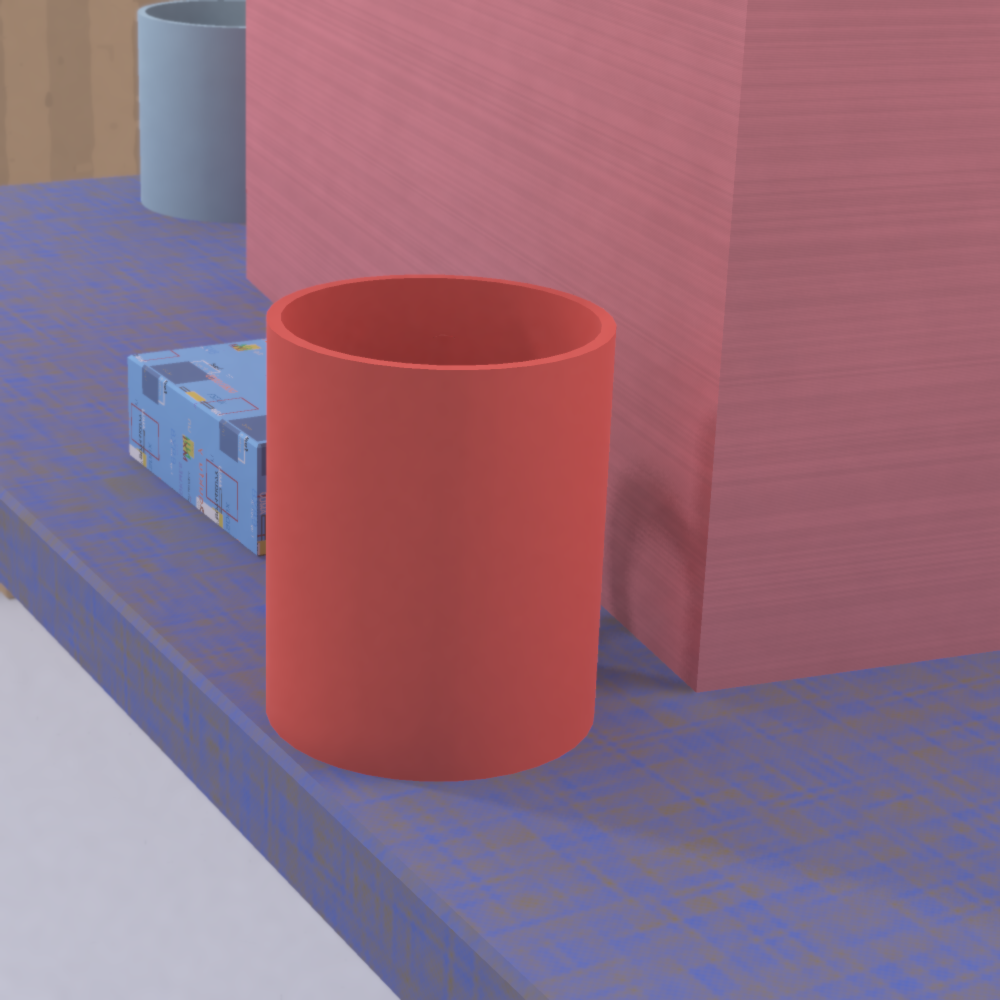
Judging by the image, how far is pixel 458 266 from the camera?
24.78 inches

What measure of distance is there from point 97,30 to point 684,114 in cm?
174.9

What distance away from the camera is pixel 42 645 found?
2191mm

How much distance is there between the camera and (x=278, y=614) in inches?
18.68

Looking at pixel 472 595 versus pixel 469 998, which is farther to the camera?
pixel 472 595

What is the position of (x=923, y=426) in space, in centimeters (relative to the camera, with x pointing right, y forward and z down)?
(9.6, 51.0, -1.7)

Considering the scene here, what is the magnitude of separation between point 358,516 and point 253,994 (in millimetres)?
1243

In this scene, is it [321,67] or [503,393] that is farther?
[321,67]

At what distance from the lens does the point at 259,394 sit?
60.8cm

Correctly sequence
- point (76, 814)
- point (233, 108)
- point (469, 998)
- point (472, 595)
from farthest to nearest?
point (76, 814), point (233, 108), point (472, 595), point (469, 998)

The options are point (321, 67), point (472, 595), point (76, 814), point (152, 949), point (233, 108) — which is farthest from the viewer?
point (76, 814)

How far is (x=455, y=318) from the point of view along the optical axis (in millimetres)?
504

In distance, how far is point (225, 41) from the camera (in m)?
0.898

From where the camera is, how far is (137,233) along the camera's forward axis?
900 millimetres

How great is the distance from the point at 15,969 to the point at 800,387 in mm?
1284

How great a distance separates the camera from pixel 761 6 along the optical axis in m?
0.460

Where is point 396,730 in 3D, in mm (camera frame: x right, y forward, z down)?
(-21, 463, 47)

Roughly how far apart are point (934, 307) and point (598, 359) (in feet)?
0.297

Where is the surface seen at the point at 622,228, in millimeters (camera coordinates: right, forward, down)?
(29, 525, -63)

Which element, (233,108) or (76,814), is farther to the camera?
(76,814)

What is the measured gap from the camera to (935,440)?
51.3 centimetres

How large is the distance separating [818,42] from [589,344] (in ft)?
0.265
